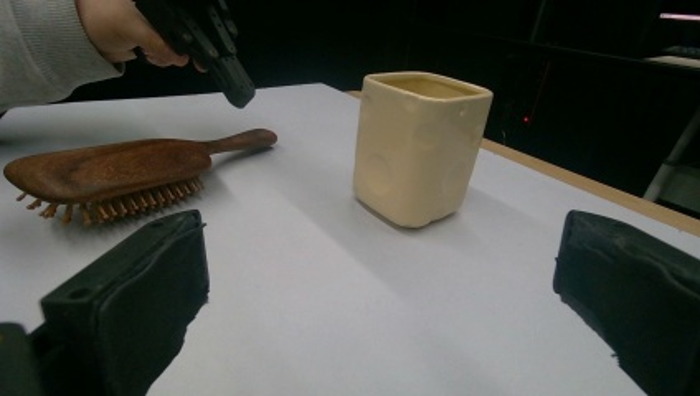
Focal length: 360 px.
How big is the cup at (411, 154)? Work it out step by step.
Actual size ≈ 13.4 cm
Edges: (394, 222), (431, 75)
Apparent size = √((431 - 394)² + (222 - 75)²) = 152 px
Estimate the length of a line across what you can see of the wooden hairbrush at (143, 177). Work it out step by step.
Actual size ≈ 5.7 cm
Edges: (138, 140), (148, 210)
Apparent size = √((148 - 138)² + (210 - 140)²) = 71 px
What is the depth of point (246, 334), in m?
0.198
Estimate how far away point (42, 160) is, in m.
0.243
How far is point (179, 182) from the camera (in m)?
0.300
